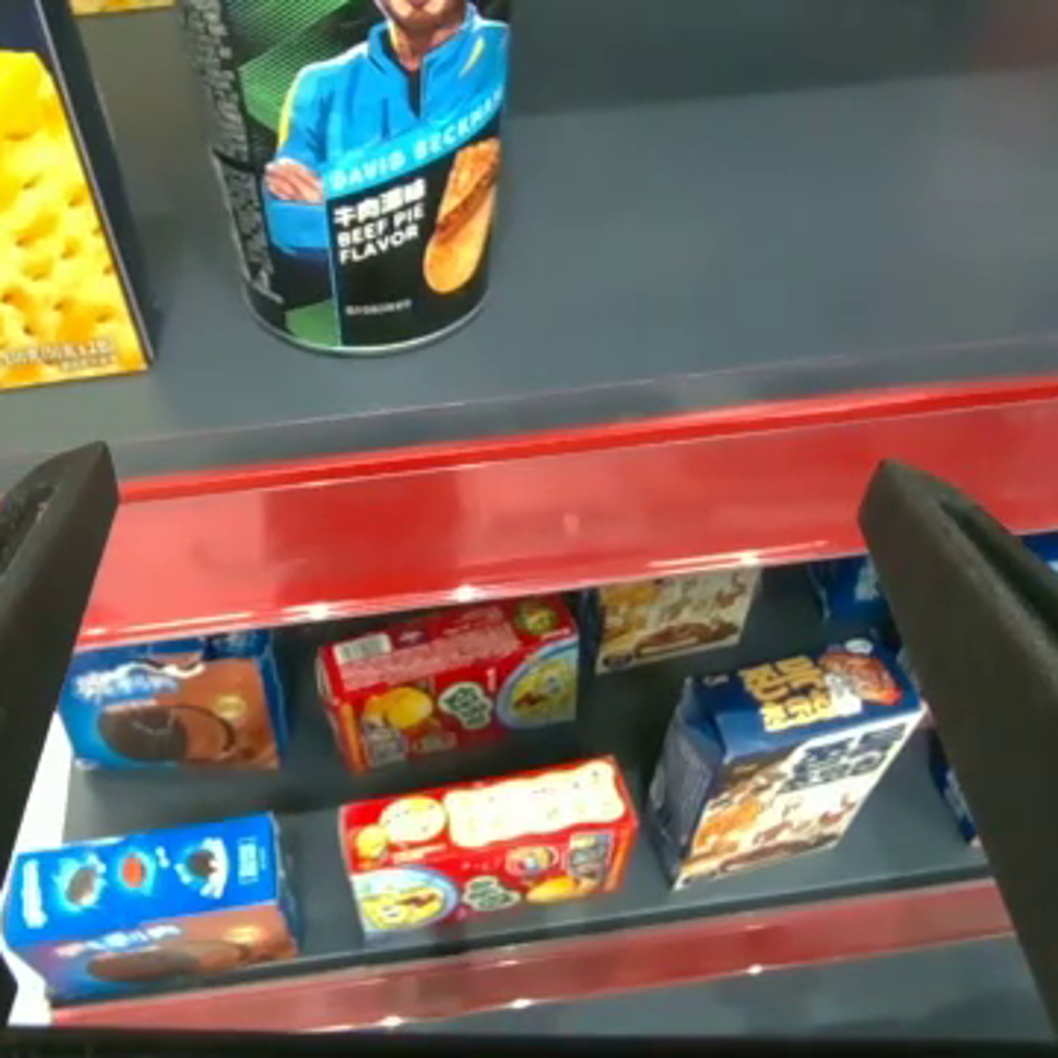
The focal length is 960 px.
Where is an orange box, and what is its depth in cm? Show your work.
Pixel: (465, 850)
Endpoints: (350, 872), (636, 819)
Apparent size = sqrt((636 - 350)^2 + (872 - 819)^2) = 291 px
True size ≈ 14.3 cm
Distance from the camera = focal length * true size / apparent size = 960 * 14.3 / 291 = 47.2 cm
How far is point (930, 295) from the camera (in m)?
0.242
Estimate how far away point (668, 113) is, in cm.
30.2
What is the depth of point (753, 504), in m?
0.228
